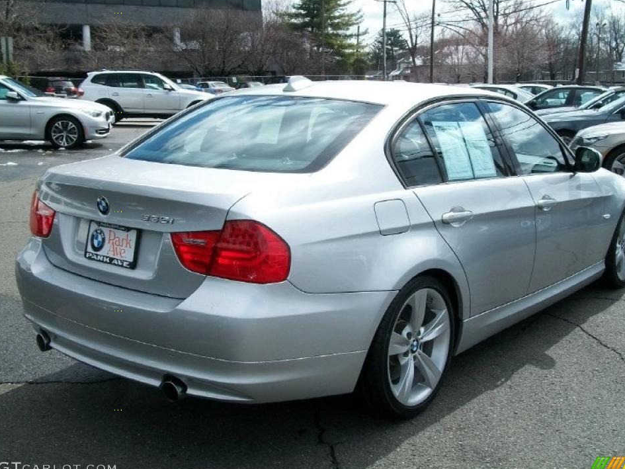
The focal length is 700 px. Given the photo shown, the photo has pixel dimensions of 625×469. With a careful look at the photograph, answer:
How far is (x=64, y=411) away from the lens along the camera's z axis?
350 centimetres

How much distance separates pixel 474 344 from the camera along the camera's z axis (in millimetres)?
3875

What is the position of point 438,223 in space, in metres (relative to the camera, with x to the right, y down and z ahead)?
(0.62, -0.06, 3.43)

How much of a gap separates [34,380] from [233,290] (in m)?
1.74

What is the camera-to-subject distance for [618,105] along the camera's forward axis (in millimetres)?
12518

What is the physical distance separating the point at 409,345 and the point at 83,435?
1.58 metres

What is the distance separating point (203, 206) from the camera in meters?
2.83

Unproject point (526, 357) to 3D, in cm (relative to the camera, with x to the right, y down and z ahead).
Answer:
(130, 75, 424)

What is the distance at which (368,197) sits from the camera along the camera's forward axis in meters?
3.15

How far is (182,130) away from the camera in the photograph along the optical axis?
3938 millimetres

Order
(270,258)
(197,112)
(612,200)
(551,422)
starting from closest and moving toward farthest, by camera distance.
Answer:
(270,258)
(551,422)
(197,112)
(612,200)

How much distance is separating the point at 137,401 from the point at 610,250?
12.0ft

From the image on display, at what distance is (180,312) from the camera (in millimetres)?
2792

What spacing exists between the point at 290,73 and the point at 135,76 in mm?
35900

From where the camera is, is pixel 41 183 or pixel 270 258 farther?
pixel 41 183

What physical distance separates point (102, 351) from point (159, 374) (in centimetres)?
32

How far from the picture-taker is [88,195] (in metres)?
3.17

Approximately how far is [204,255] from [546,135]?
2986 mm

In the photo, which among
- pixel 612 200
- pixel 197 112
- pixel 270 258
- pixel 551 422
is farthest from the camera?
pixel 612 200

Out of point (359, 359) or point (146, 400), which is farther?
point (146, 400)

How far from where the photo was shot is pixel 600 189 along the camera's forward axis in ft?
16.3

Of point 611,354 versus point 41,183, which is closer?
point 41,183

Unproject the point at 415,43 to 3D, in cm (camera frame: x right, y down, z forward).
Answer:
(997, -1852, 6767)
